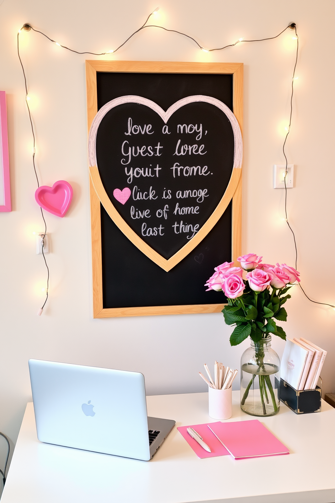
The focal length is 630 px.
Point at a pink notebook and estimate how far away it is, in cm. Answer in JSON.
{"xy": [247, 439], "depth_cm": 155.2}
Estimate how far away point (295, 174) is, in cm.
185.0
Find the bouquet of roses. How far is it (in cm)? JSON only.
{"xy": [254, 296], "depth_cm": 168.5}
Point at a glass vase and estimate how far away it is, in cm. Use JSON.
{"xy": [259, 379], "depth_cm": 169.0}
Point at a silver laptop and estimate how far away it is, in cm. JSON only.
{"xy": [95, 410], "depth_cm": 148.7}
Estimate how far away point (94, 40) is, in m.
1.736
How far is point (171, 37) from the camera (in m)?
1.762
